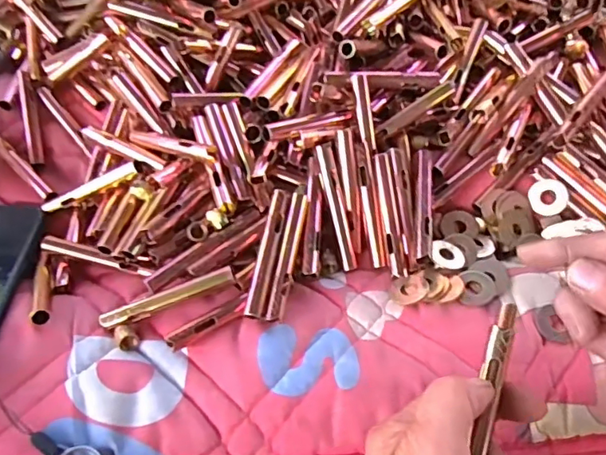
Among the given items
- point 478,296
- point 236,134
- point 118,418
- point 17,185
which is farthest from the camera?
point 17,185

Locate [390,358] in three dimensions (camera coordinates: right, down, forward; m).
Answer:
(0.050, 0.075, 0.303)

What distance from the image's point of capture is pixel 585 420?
0.29 metres

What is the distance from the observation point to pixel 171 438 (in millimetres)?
287

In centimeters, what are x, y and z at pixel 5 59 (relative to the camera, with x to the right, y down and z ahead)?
(-25.7, -14.6, 45.9)

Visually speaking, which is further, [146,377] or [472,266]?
[472,266]

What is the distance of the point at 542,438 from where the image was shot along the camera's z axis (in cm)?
28.8

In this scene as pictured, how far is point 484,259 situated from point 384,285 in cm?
6.9

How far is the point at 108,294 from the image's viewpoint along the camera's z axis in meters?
0.34

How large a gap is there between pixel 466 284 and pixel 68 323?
24.5cm

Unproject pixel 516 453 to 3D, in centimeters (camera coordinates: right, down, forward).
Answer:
(11.6, 12.3, 28.5)

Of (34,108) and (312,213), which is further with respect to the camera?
(34,108)

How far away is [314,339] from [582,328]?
14.2 cm

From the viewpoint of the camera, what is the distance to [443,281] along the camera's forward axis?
32.8cm

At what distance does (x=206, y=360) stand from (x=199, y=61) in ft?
0.77

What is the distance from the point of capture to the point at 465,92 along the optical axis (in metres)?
0.41

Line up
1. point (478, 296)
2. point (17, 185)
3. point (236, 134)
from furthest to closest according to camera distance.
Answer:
point (17, 185)
point (236, 134)
point (478, 296)

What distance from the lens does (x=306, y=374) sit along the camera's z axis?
302mm

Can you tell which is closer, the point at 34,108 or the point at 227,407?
the point at 227,407

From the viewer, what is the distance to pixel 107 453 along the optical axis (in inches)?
11.02

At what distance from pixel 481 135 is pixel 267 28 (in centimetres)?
19.4

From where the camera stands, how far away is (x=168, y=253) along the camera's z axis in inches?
13.27

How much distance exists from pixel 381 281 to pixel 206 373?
12.2 centimetres
